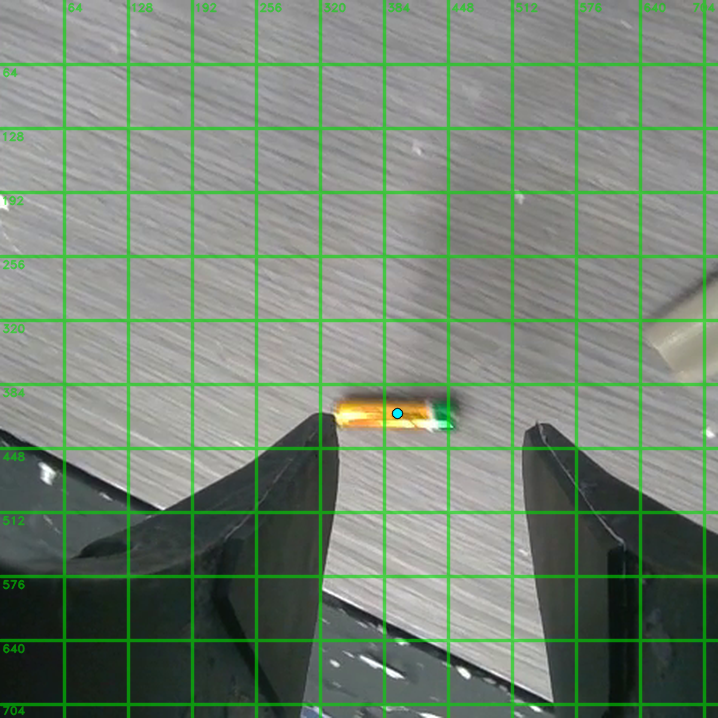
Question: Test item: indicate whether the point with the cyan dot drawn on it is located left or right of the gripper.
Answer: Left for the point with the cyan dot drawn on it.

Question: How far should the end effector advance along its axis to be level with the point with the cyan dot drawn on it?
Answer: Looks like 44 millimetres.

